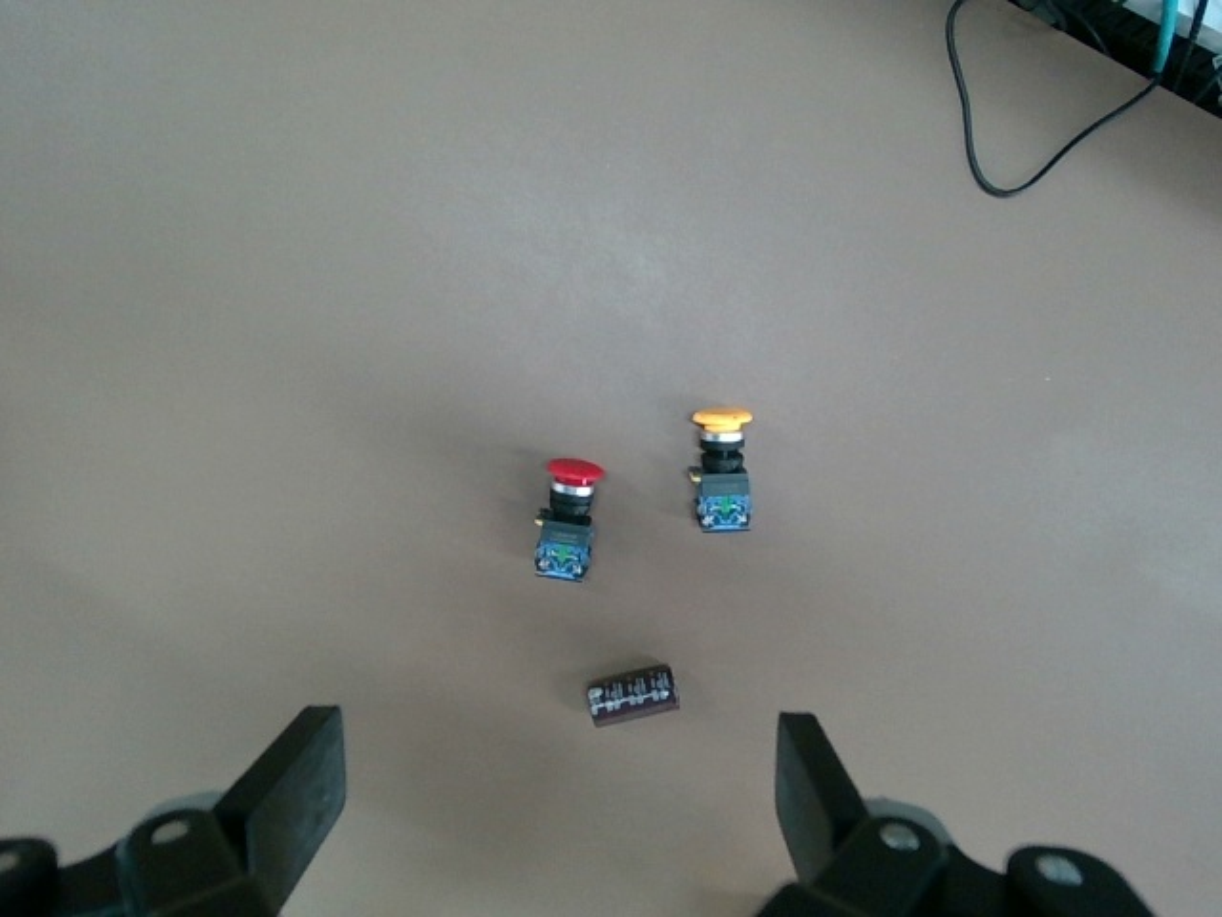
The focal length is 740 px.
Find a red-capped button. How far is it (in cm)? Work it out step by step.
Location: (575, 472)
Opposite edges: (550, 472), (604, 472)
Apparent span = 604 - 550 = 54 px
Physical span ~ 3.6 cm
Distance from the camera = focal length * physical span / apparent span = 740 * 3.6 / 54 = 49.3 cm
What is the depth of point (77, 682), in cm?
53.8
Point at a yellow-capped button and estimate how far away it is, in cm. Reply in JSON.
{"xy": [715, 419], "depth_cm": 48.5}
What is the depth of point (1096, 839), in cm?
55.5
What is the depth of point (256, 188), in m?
0.490
